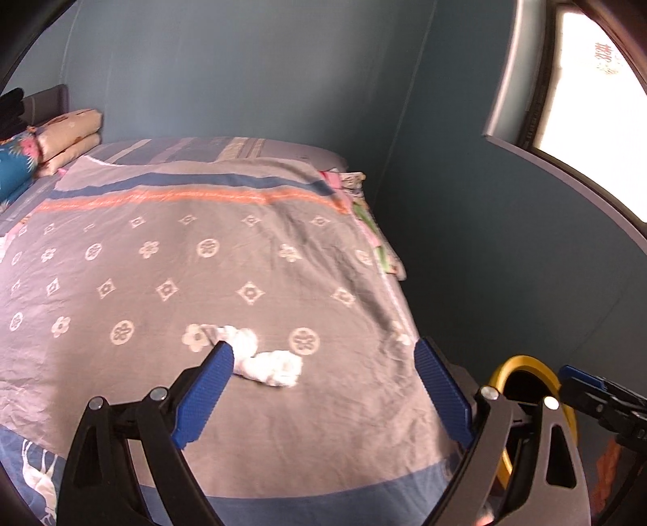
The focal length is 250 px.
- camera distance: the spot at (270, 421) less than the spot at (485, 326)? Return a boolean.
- true
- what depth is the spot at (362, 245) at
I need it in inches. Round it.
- 21 in
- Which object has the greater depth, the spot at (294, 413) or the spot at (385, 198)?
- the spot at (385, 198)
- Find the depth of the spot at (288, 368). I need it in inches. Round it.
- 12 in
